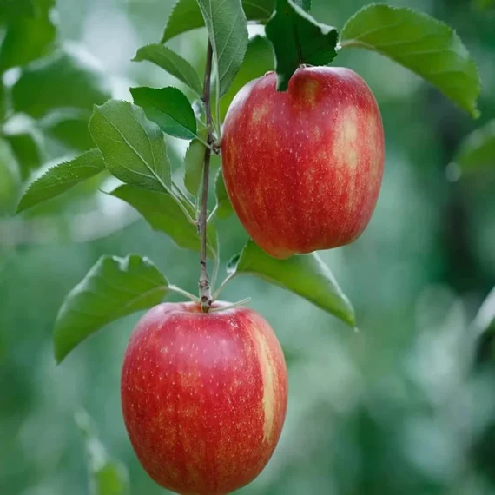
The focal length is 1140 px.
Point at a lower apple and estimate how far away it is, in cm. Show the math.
Position in the image: (204, 397)
Edges: (197, 305), (207, 494)
Size in pixels = √((207 − 197)² + (494 − 305)²) = 189 px
Physical size ≈ 8.1 cm
Distance = focal length × physical size / size in pixels = 1140 × 8.1 / 189 = 48.9 cm
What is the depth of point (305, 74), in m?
0.475
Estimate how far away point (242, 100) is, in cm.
48.4
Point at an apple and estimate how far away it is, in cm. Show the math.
Position in the image: (303, 159)
Edges: (287, 256), (317, 67)
Size in pixels = √((317 − 287)² + (256 − 67)²) = 191 px
Physical size ≈ 8.1 cm
Distance = focal length × physical size / size in pixels = 1140 × 8.1 / 191 = 48.3 cm
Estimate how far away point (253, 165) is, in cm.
47.9
